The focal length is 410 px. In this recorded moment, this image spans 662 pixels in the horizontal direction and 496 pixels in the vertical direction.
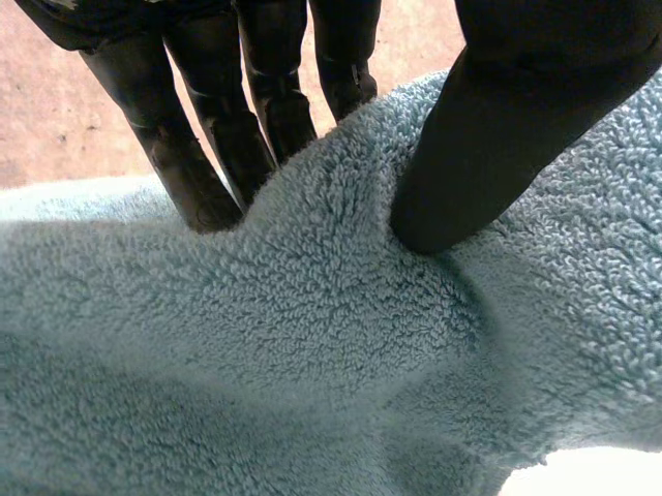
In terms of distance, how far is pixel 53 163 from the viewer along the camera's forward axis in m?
0.554

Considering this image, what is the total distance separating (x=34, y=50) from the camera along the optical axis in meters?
0.522

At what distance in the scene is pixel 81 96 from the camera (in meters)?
0.560

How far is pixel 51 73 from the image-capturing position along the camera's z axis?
1.757ft

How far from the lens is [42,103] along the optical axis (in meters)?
0.536

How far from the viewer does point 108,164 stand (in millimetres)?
594

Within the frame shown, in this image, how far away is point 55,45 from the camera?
0.534 meters

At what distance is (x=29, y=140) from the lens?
0.534m
